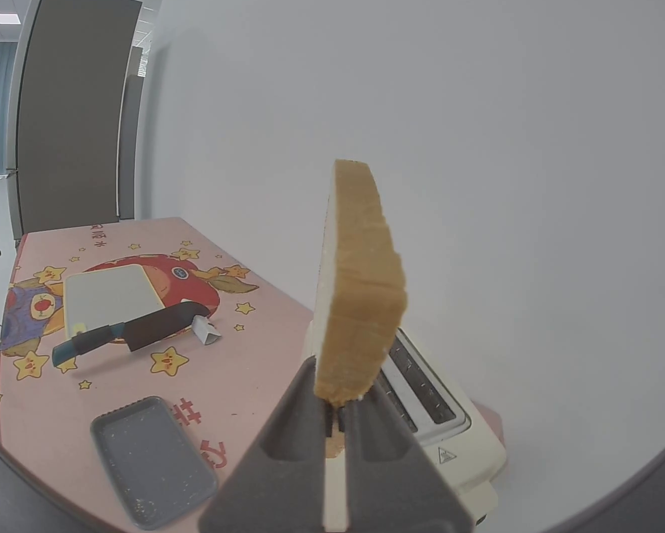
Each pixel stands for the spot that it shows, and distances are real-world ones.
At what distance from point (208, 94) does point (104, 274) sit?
1.985ft

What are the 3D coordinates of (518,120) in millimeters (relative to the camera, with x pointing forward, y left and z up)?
(260, -247, 184)

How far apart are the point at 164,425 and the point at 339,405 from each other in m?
0.327

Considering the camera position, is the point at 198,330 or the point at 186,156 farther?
the point at 186,156

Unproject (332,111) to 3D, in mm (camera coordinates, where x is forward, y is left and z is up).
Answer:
(425, 0, 285)

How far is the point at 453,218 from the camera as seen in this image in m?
0.349

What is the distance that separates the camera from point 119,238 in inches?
26.16

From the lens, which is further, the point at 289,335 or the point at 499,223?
the point at 289,335

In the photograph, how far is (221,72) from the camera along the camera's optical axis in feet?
1.973

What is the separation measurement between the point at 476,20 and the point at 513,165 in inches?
8.85

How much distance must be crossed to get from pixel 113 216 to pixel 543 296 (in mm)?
1503

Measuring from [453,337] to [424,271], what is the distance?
0.377 ft

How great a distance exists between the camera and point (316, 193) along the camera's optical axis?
489 millimetres

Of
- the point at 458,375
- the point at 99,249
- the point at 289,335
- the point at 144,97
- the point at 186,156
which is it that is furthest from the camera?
the point at 144,97

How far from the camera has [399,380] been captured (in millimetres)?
229

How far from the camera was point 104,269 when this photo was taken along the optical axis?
1.679 ft

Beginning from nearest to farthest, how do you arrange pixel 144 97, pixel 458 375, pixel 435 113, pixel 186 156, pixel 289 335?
pixel 435 113
pixel 458 375
pixel 289 335
pixel 186 156
pixel 144 97

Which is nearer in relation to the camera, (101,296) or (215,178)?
(101,296)

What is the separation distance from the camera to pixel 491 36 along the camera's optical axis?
23.8 centimetres

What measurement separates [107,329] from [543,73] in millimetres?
697

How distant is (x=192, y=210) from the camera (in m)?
0.840

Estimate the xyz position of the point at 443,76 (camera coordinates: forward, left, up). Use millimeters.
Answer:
(299, -166, 274)

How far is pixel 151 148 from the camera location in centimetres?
104.7
